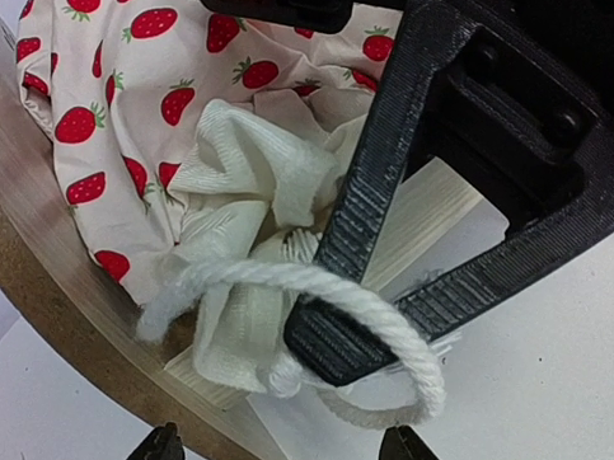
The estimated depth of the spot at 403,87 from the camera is 3.0 inches.
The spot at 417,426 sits 7.7 inches from the camera.
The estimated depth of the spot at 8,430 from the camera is 11.9 inches.
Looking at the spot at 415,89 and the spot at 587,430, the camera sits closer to the spot at 415,89.
